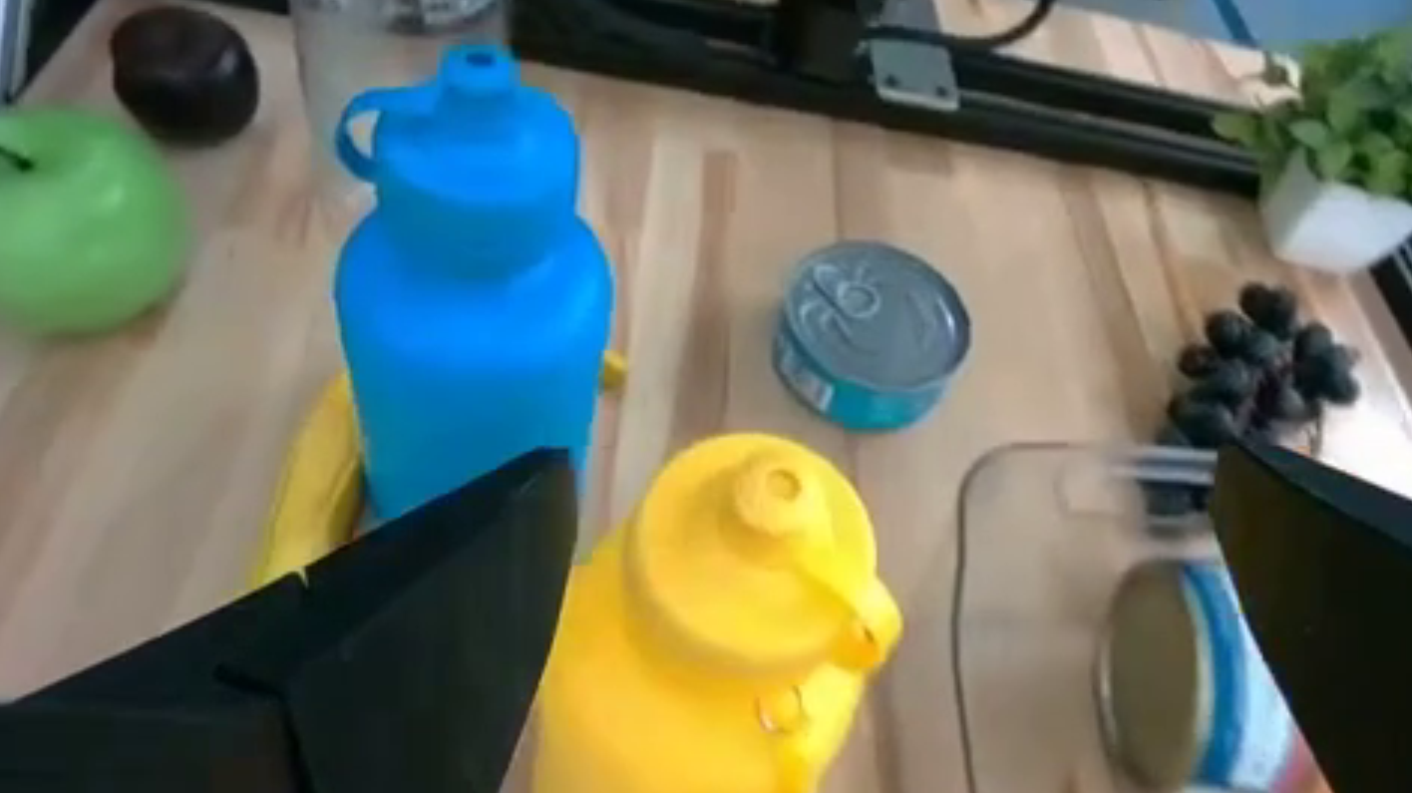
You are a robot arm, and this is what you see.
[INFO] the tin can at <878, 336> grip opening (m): 0.081
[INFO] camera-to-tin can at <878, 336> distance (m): 0.424
